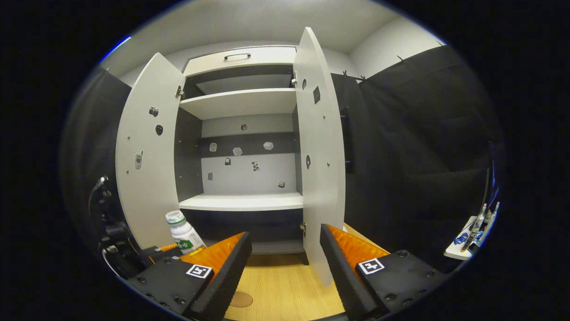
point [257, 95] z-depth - 21 inches.
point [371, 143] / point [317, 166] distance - 37 inches.
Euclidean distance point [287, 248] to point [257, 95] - 28 inches.
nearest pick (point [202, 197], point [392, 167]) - Point [202, 197].
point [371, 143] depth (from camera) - 41 inches.
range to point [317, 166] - 14 inches.
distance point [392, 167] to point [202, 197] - 49 inches.
